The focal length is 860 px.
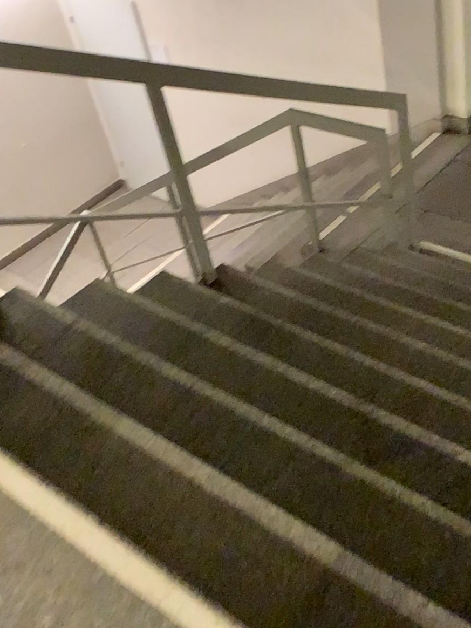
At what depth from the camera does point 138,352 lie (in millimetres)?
2521

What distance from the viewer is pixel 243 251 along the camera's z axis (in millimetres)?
4280

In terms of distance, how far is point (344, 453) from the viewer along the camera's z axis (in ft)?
7.01

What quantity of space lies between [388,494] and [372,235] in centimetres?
260

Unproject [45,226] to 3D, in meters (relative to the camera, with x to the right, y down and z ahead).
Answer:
(-0.63, -0.29, 2.87)

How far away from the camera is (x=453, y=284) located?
383 cm

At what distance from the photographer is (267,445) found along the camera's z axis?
2.14 meters

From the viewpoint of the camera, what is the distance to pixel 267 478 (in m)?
2.02

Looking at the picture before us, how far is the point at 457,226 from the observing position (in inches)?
194

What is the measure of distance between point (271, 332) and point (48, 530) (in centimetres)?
138

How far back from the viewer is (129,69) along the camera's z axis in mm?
2831

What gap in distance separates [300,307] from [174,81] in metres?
0.93

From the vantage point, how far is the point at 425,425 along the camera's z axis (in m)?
2.37

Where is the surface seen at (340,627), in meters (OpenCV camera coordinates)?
(0.19, 0.56, 1.54)

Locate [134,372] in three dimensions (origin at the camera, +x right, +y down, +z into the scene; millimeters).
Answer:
(-284, 165, 2434)
